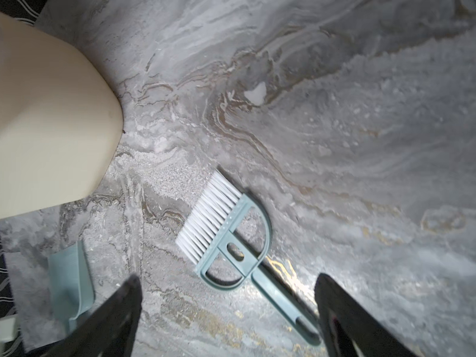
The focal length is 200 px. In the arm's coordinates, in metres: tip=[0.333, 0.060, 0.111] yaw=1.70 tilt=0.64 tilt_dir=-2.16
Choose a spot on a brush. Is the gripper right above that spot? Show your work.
Brush: pixel (225, 235)
Spot straight below the gripper: (281, 225)
Error right in the image ≈ -0.056 m
Error up in the image ≈ -0.017 m
Image right, in the arm's axes = (cos(yaw), sin(yaw)) = (cos(1.70), sin(1.70)) = (-0.129, 0.992)
Image up, in the arm's axes = (-sin(yaw), cos(yaw)) = (-0.992, -0.129)
Move = error right × image right + error up × image up = -0.056 × (-0.129, 0.992) + (-0.017) × (-0.992, -0.129) = (0.024, -0.053) m
Goal = tip + move = (0.333, 0.060) + (0.024, -0.053) = (0.357, 0.007) m
Distance to move = √(0.024² + (-0.053)²) = 0.058 m
Lined up (within 0.02 m)? 0.058 ≥ 0.02, so no
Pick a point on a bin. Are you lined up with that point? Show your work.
Bin: pixel (16, 123)
Spot straight below the gripper: (281, 225)
Error right in the image ≈ -0.200 m
Error up in the image ≈ 0.084 m
Image right, in the arm's axes = (cos(yaw), sin(yaw)) = (cos(1.70), sin(1.70)) = (-0.129, 0.992)
Image up, in the arm's axes = (-sin(yaw), cos(yaw)) = (-0.992, -0.129)
Move = error right × image right + error up × image up = -0.200 × (-0.129, 0.992) + 0.084 × (-0.992, -0.129) = (-0.058, -0.209) m
Goal = tip + move = (0.333, 0.060) + (-0.058, -0.209) = (0.275, -0.149) m
Distance to move = √((-0.058)² + (-0.209)²) = 0.217 m
Lined up (within 0.02 m)? 0.217 ≥ 0.02, so no
